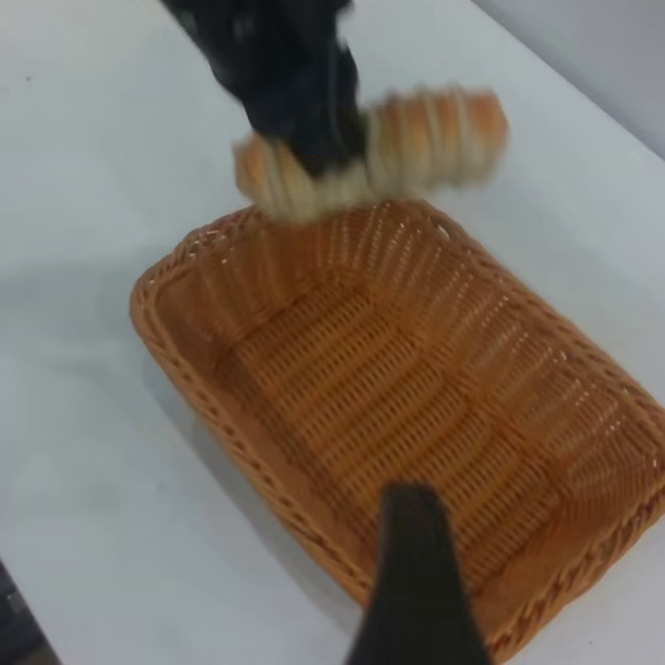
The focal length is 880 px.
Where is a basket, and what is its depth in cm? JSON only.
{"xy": [432, 403], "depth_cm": 58.1}
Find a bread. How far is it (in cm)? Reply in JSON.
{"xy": [432, 134], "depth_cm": 40.8}
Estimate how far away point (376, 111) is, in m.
0.42
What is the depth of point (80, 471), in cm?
57.2
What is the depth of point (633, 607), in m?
0.54
